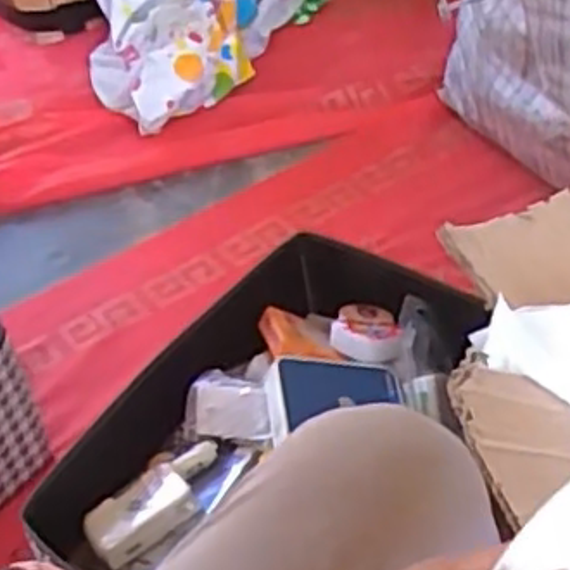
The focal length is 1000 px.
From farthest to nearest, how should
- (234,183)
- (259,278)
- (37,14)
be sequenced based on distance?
(37,14) → (234,183) → (259,278)

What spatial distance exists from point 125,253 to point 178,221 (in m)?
0.085

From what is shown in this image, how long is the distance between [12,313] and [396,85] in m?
0.693

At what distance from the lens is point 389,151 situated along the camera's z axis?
57.29 inches

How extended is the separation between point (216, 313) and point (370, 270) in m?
0.160

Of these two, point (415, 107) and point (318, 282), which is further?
point (415, 107)

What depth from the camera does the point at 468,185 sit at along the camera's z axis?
4.384 ft

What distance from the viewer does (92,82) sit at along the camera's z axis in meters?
1.654

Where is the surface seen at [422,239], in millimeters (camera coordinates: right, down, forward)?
(179, -60, 1304)

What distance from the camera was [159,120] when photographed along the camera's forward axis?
148.7cm

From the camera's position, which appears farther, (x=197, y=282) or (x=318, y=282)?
(x=197, y=282)

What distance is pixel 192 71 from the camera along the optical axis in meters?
1.445

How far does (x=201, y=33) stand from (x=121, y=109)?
0.629 feet

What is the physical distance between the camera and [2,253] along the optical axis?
4.614ft

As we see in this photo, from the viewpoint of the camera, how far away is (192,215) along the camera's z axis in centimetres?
139.7

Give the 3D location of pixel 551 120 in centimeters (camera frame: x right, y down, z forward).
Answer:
(31.2, -19.3, 116.0)

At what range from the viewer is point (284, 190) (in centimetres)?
139.3

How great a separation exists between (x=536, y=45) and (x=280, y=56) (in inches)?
24.17

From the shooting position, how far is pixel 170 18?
1.614 metres

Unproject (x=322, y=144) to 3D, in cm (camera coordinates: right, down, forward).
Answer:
(5.6, -21.2, 149.7)

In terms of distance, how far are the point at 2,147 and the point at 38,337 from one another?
0.452 m

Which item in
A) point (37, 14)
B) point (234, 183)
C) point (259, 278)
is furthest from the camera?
point (37, 14)

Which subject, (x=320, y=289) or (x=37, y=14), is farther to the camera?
(x=37, y=14)
